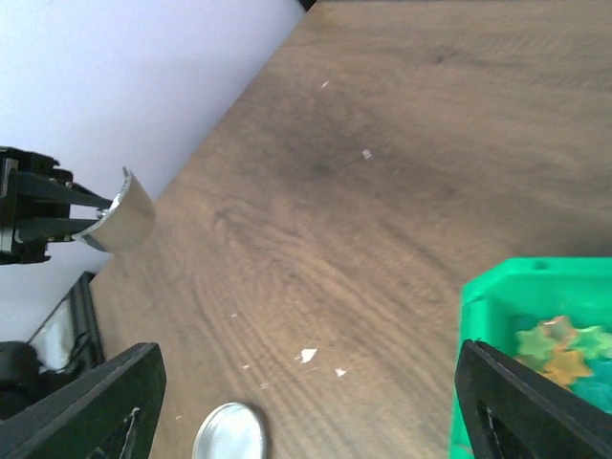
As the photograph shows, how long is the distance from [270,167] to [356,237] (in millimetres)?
210

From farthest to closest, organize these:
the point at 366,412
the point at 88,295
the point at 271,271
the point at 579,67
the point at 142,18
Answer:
the point at 88,295, the point at 142,18, the point at 271,271, the point at 579,67, the point at 366,412

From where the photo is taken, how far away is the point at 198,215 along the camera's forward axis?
60.3 centimetres

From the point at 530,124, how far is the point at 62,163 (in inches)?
28.54

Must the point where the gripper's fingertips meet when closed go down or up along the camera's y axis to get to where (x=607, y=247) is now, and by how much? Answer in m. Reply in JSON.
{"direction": "up", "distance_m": 0.022}

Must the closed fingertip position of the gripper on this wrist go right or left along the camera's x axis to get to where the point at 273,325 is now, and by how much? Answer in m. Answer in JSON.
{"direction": "left", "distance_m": 0.035}

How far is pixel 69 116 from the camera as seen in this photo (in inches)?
25.35

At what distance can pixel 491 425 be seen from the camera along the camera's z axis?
8.0 cm

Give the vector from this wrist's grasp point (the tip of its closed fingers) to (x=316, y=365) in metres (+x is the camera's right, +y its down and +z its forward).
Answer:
(0.010, 0.094, 0.254)

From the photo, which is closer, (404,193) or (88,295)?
(404,193)

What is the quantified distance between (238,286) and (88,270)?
0.485 m

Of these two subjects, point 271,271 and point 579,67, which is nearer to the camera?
point 579,67

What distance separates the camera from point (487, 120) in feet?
1.193

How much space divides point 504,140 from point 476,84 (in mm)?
86

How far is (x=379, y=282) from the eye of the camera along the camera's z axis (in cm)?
35.1

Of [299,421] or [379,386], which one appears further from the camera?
[299,421]

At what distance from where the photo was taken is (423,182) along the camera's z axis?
1.228 feet

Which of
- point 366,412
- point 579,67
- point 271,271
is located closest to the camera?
point 366,412

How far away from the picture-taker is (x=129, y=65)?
25.98 inches

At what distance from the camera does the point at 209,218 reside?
0.577 metres

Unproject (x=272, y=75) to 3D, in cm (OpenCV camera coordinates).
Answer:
(-5.9, -28.4, 68.3)

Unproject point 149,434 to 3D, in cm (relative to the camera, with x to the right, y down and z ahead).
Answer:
(-3.7, 4.8, 8.7)

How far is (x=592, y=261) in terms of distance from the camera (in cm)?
19.1

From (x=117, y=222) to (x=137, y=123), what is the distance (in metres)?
0.462

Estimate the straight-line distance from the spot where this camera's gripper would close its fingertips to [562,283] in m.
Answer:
0.182

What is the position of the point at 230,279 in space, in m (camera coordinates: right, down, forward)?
(-0.094, 0.065, 0.480)

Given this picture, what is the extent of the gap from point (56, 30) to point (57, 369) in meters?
0.563
